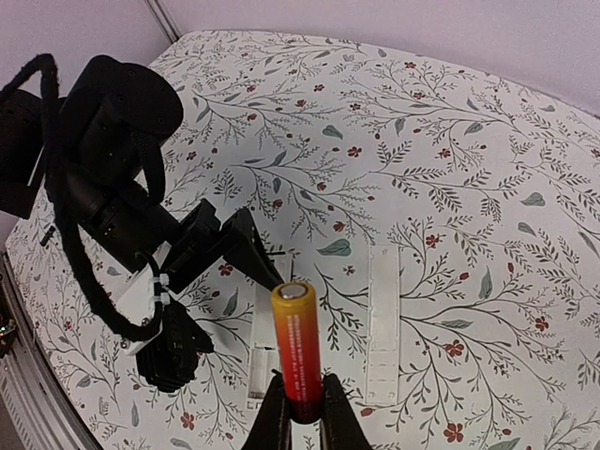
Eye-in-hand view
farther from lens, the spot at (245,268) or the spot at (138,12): spot at (138,12)
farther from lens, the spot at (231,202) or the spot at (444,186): spot at (231,202)
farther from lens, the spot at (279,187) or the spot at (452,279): spot at (279,187)
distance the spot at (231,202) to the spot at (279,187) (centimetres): 6.2
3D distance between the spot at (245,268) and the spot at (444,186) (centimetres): 22.8
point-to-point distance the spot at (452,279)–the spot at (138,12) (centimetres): 89.1
